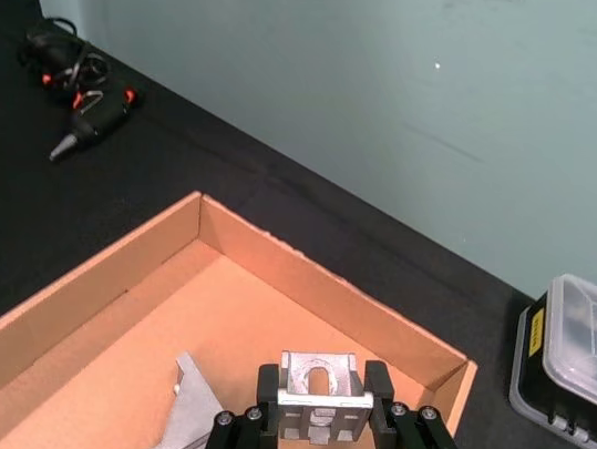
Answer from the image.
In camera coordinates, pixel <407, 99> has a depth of 0.603 metres.
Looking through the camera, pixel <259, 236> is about 0.277 metres away.
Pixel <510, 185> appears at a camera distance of 0.582 metres.
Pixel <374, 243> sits 0.351 metres from the camera.
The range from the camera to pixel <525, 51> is 0.498 metres.
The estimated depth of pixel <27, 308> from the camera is 0.202 metres.
